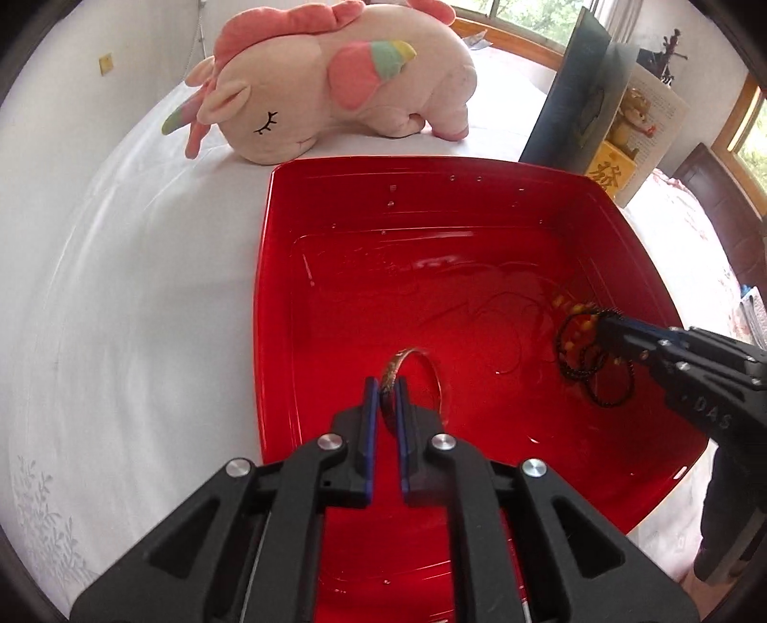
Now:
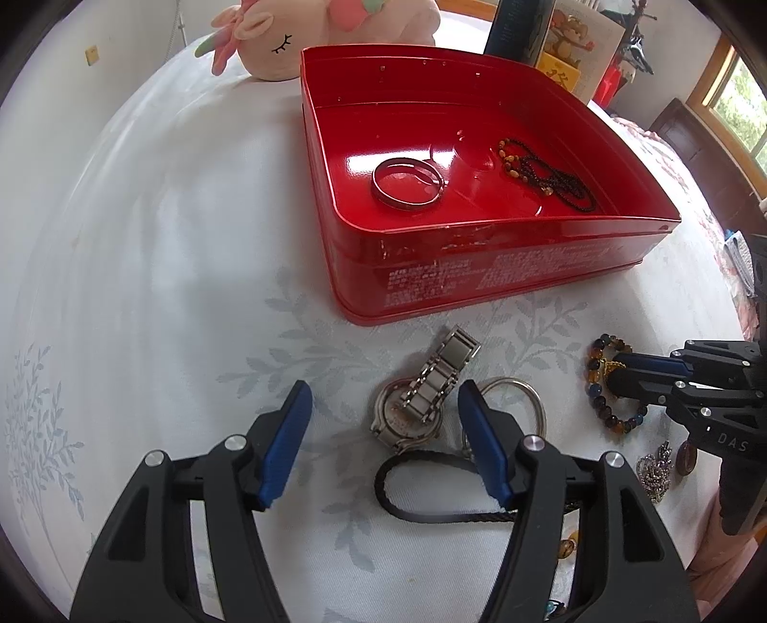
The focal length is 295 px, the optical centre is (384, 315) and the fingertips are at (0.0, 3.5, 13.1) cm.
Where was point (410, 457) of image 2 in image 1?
out of view
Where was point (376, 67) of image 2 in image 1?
[384, 187]
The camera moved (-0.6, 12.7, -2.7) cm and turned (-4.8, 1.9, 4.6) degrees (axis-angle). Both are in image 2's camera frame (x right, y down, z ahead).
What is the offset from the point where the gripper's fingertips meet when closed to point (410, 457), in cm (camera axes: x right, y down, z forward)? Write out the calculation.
Same point in image 1: out of view, so can't triangulate
Depth by eye ≈ 11.8 cm
Right of the camera ≈ 1.1 cm
Down from the camera ≈ 6.2 cm
From the fingertips = (right, down, depth) - fingertips = (1.1, 6.2, 11.8) - (0.0, 3.5, 13.1) = (1.1, 2.7, -1.3) cm
If I closed now, would that point be between the fingertips? no
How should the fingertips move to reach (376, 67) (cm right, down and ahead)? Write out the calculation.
Same point in image 1: (384, 187)
Lens distortion: too large to triangulate
Depth by eye ≈ 19.7 cm
Right of the camera ≈ -0.7 cm
Down from the camera ≈ -22.5 cm
From the fingertips = (right, down, depth) - fingertips = (-0.7, -22.5, 19.7) - (0.0, 3.5, 13.1) = (-0.7, -26.0, 6.6) cm
If I closed now, would that point be between the fingertips? no
